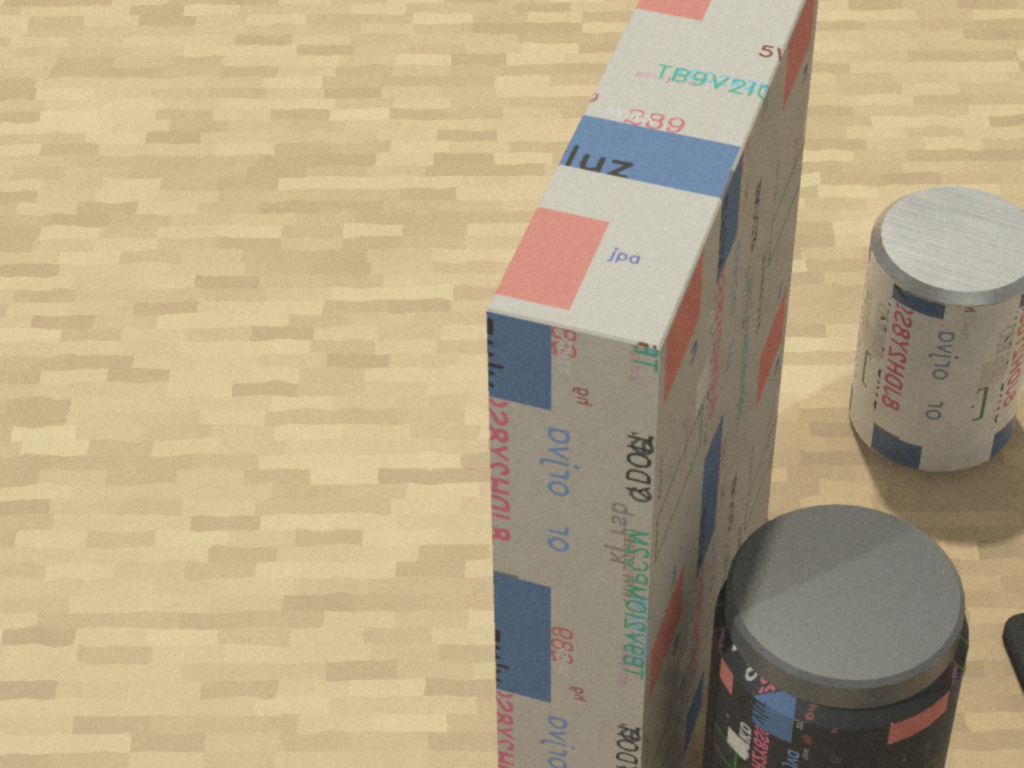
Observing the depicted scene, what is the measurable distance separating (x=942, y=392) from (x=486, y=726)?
0.242m

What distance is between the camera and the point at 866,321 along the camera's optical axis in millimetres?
1029

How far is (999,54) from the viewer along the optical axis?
1.269 meters

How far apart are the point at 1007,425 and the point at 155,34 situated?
1.693 feet

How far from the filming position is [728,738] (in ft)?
2.775

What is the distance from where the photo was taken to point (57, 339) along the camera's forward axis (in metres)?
1.125

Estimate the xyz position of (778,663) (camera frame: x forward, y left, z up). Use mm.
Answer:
(800, -89, -93)

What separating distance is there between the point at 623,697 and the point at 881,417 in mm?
274

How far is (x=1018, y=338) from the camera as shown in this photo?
3.311 ft

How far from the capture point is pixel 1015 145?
47.89 inches

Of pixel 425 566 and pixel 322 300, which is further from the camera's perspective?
pixel 322 300

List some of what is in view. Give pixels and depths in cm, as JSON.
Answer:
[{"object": "can", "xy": [941, 330], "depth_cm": 99.4}]

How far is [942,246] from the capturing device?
1001mm

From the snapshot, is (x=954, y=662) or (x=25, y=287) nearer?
(x=954, y=662)

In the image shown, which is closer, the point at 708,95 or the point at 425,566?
the point at 708,95

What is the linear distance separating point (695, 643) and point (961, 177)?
0.384 metres

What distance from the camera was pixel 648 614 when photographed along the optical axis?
787mm

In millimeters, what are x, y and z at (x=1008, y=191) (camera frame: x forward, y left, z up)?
(1192, -247, 96)
